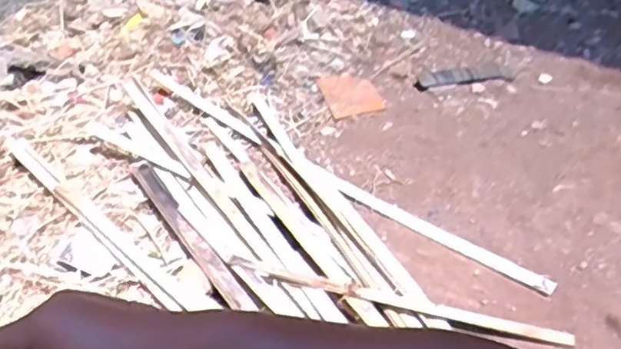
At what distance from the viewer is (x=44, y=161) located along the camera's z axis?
1.138 meters

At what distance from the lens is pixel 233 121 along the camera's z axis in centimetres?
127.3

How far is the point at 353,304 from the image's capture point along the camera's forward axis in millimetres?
939

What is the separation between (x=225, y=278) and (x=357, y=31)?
3.041 feet

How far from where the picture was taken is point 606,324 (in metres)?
0.938

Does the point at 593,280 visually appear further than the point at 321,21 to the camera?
No

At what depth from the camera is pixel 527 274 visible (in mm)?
1000

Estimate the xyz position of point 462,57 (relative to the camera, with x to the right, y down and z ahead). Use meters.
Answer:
(0.395, -0.305, 1.565)

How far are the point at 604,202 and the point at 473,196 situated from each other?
0.246 metres

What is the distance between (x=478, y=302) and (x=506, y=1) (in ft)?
4.352

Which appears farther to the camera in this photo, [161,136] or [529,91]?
[529,91]

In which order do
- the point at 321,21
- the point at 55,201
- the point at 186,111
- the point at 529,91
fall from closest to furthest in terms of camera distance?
1. the point at 55,201
2. the point at 186,111
3. the point at 529,91
4. the point at 321,21

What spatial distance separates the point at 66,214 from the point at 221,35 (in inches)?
23.65

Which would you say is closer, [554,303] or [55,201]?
[554,303]

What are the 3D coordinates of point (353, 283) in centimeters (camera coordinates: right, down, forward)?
(6.9, 17.6, 97.0)

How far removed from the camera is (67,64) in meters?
1.402

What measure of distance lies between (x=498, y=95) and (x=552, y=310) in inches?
23.49

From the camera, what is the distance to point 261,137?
1240mm

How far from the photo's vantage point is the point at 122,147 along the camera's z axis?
46.75 inches

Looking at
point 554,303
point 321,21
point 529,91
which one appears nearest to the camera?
point 554,303

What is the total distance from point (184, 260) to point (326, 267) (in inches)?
9.32

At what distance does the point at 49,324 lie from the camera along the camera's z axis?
362 millimetres

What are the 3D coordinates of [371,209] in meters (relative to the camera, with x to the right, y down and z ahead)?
(0.115, 0.066, 1.126)
